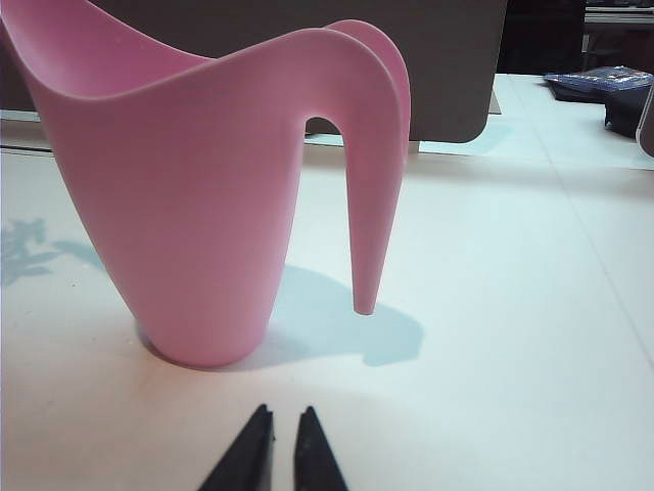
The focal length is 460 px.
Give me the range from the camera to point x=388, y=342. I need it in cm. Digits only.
34.5
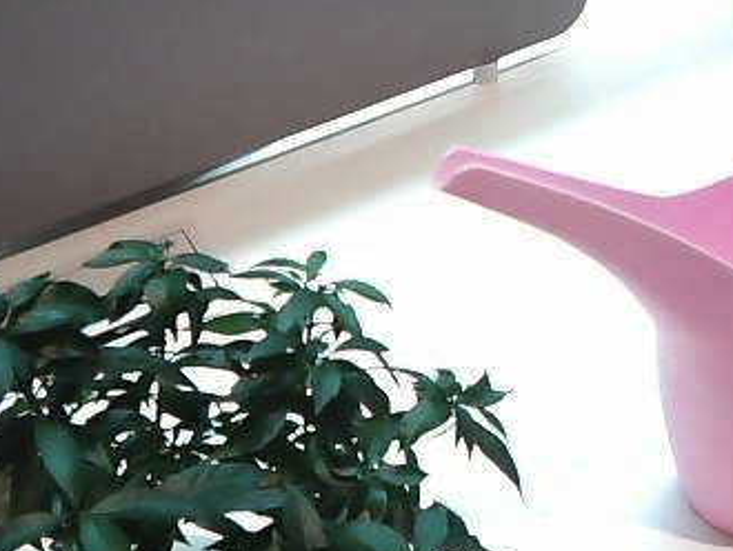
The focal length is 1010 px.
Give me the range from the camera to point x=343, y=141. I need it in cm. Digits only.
89.4
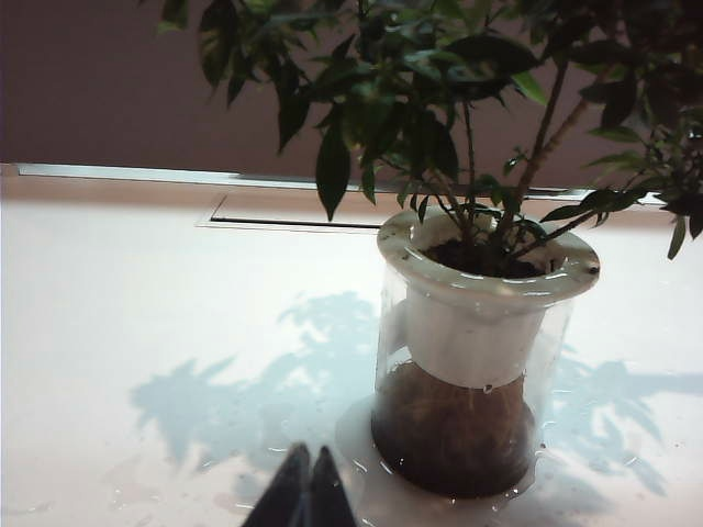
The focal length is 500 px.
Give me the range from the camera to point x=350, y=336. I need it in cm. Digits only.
41.6
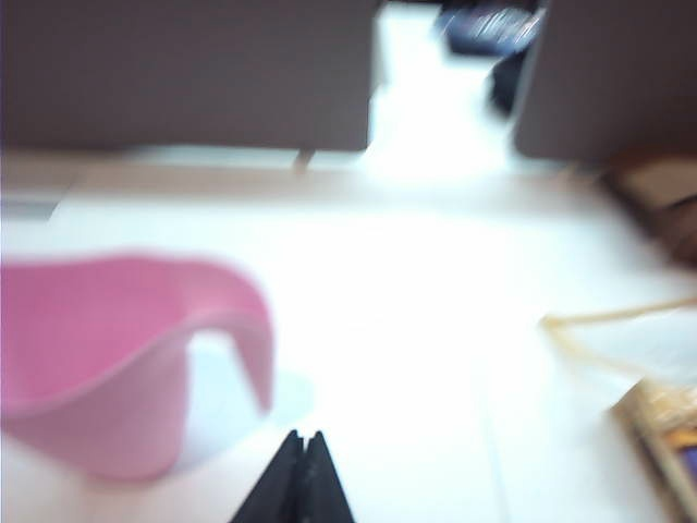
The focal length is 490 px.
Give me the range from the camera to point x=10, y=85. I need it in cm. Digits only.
66.0
